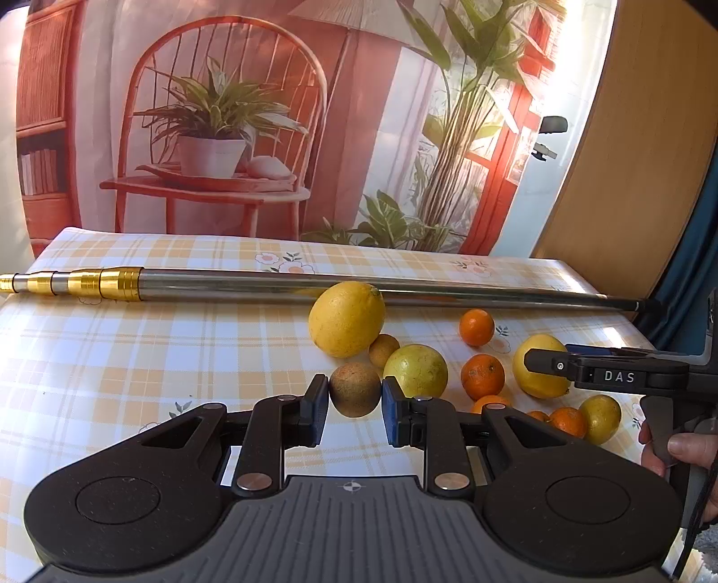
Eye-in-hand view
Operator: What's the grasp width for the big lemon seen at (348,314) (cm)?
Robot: approximately 5.3 centimeters
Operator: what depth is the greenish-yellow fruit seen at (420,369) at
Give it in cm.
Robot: approximately 22.2 centimeters
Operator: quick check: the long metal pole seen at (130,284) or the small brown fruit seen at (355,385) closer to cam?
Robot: the small brown fruit
